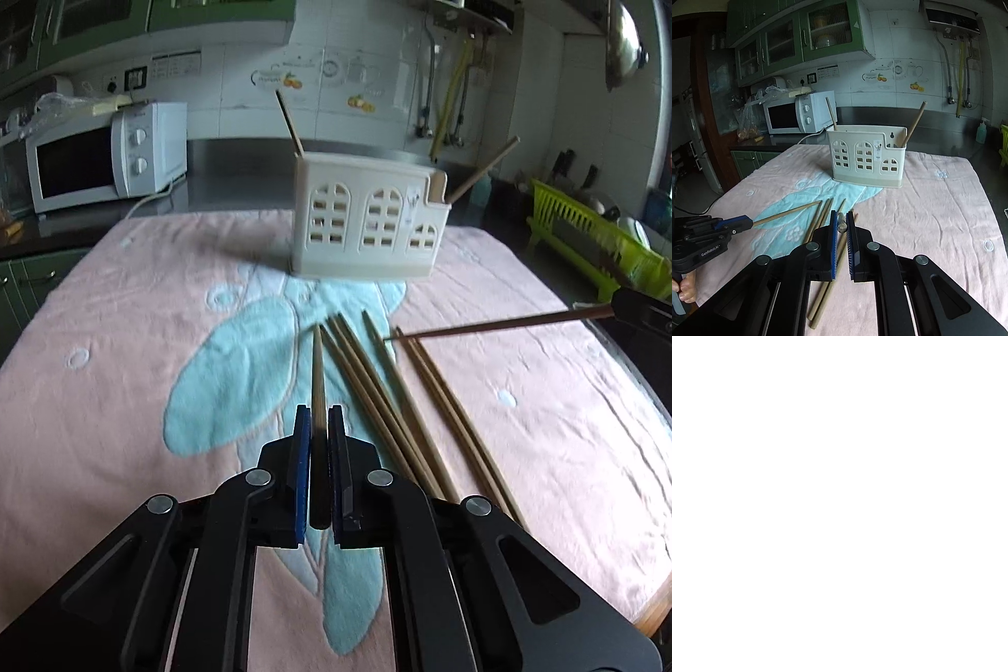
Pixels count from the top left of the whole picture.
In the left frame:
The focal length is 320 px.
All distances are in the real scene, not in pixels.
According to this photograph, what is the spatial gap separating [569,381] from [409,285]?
240 mm

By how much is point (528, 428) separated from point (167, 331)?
34.7 cm

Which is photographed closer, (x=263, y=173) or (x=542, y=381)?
(x=542, y=381)

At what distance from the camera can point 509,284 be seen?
462mm

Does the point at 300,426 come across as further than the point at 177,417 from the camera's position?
No

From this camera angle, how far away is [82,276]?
0.330 metres

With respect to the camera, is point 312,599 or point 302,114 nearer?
point 312,599

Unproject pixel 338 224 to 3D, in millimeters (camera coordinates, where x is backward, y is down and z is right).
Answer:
(-346, -127, 3)

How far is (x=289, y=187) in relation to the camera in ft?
2.591

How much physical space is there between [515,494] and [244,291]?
32.8cm

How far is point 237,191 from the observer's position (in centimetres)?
72.2

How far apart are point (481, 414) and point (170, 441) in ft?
0.815

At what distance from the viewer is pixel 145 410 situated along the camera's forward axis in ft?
0.674

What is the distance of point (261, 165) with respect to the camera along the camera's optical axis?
0.962 m

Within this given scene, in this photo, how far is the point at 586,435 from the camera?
23.6cm

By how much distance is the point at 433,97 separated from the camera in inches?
35.01

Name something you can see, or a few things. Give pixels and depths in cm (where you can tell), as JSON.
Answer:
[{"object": "pink towel", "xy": [85, 414], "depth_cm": 18.7}, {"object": "cream utensil holder", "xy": [367, 223], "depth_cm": 35.0}, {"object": "loose chopsticks", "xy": [382, 391], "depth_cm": 25.3}, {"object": "darker chopstick", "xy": [499, 325]}]

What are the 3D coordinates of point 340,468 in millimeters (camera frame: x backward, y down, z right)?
(-86, 38, 1)
